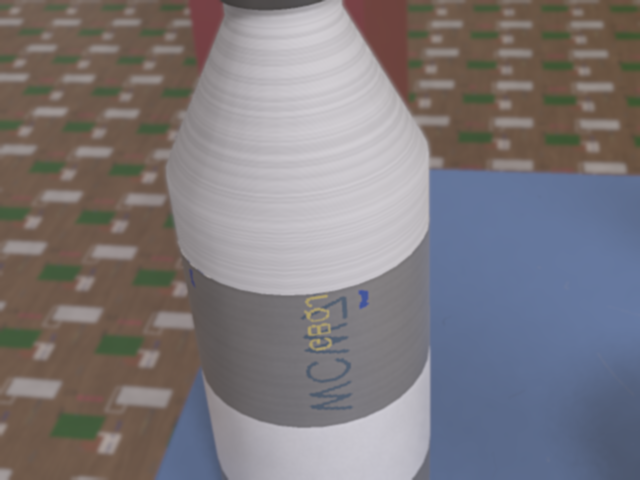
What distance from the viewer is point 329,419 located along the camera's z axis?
0.239m

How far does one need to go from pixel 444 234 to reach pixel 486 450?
0.414 feet

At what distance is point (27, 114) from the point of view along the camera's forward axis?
7.666 ft

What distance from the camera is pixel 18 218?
1.949m

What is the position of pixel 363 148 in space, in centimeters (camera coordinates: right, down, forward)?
(0.9, -2.0, 20.7)

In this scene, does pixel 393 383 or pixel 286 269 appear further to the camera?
pixel 393 383

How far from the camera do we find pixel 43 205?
1984 millimetres

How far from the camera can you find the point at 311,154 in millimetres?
203

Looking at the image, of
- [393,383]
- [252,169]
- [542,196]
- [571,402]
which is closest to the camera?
[252,169]

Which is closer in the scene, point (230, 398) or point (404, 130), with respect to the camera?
point (404, 130)

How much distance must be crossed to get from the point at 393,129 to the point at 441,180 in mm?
247

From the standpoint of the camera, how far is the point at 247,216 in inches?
8.13

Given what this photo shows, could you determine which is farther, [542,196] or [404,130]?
[542,196]

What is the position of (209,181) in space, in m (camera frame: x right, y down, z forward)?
(-0.024, -0.013, 0.210)

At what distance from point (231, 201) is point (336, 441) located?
0.074 m

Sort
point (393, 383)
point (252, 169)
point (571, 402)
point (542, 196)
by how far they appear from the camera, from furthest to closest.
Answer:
1. point (542, 196)
2. point (571, 402)
3. point (393, 383)
4. point (252, 169)

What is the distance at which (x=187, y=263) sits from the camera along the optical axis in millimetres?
231

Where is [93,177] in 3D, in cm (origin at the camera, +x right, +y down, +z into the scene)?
(-49.1, -13.5, 206.4)

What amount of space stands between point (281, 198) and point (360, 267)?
2.5 centimetres

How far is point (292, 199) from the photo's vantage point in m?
0.204

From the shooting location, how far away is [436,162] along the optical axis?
201.9cm

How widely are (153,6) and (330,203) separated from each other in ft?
9.215

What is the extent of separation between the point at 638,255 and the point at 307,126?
9.46 inches
